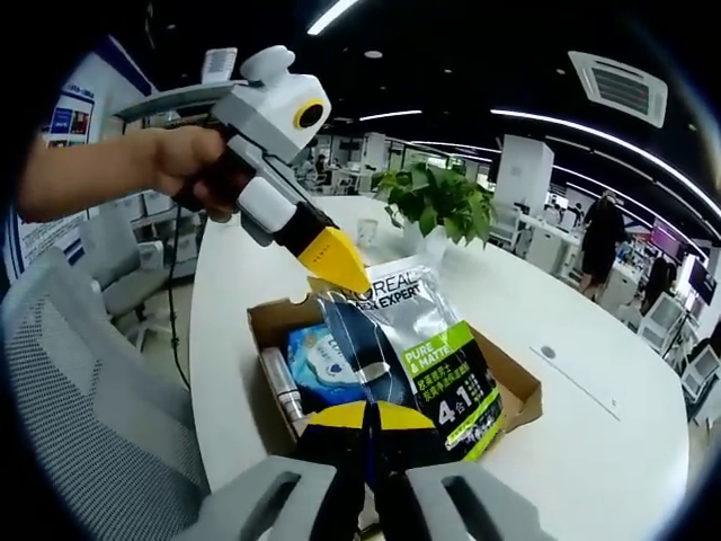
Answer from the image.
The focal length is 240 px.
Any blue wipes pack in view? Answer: yes
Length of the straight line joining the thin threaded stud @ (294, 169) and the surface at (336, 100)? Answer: I can't find the thin threaded stud in this picture.
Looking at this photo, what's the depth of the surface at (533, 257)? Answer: 254.5cm
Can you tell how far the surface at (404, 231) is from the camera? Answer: 71.3cm
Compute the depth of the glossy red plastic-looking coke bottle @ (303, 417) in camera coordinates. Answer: I don't see the glossy red plastic-looking coke bottle anywhere in the frame.
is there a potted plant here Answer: yes
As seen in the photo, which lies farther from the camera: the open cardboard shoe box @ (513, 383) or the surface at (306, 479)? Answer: the open cardboard shoe box @ (513, 383)
